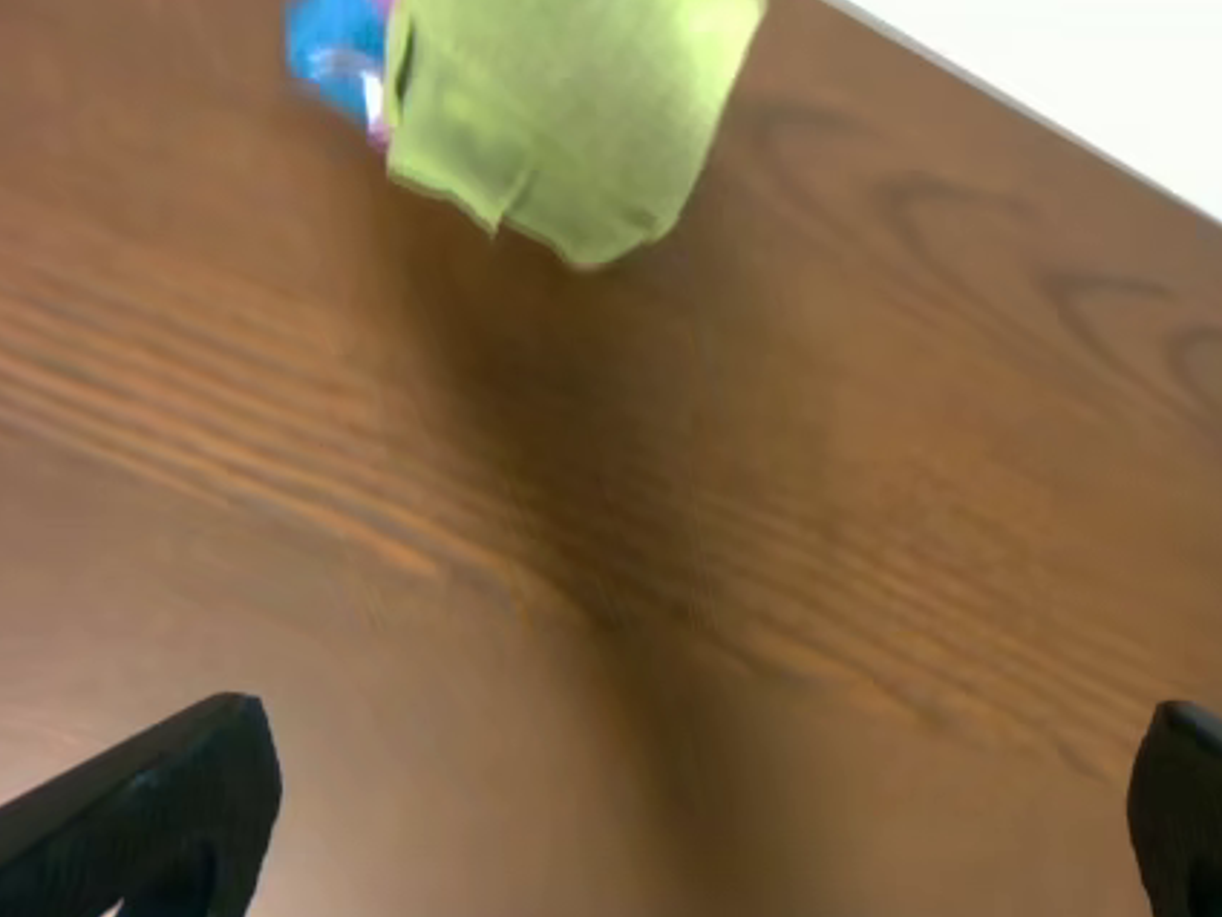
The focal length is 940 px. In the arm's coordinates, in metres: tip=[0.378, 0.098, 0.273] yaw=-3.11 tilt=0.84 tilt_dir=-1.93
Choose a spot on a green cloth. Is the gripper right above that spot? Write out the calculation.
Green cloth: pixel (577, 10)
Where the gripper would land: (389, 711)
Offset right in the picture ≈ 0.031 m
Offset up in the picture ≈ 0.243 m
Picture right, in the arm's axes = (cos(yaw), sin(yaw)) = (cos(-3.11), sin(-3.11)) = (-1.000, -0.032)
Picture up, in the arm's axes = (-sin(yaw), cos(yaw)) = (0.032, -1.000)
Move = offset right × picture right + offset up × picture up = 0.031 × (-1.000, -0.032) + 0.243 × (0.032, -1.000) = (-0.023, -0.244) m
New position = tip + move = (0.378, 0.098) + (-0.023, -0.244) = (0.355, -0.146) m
Distance to move = √((-0.023)² + (-0.244)²) = 0.245 m
Lined up (within 0.02 m)? 0.245 ≥ 0.02, so no
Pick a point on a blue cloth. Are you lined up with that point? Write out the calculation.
Blue cloth: pixel (332, 18)
Where the gripper would land: (389, 711)
Offset right in the picture ≈ -0.052 m
Offset up in the picture ≈ 0.261 m
Picture right, in the arm's axes = (cos(yaw), sin(yaw)) = (cos(-3.11), sin(-3.11)) = (-1.000, -0.032)
Picture up, in the arm's axes = (-sin(yaw), cos(yaw)) = (0.032, -1.000)
Move = offset right × picture right + offset up × picture up = -0.052 × (-1.000, -0.032) + 0.261 × (0.032, -1.000) = (0.060, -0.259) m
New position = tip + move = (0.378, 0.098) + (0.060, -0.259) = (0.438, -0.161) m
Distance to move = √(0.060² + (-0.259)²) = 0.266 m
Lined up (within 0.02 m)? 0.266 ≥ 0.02, so no
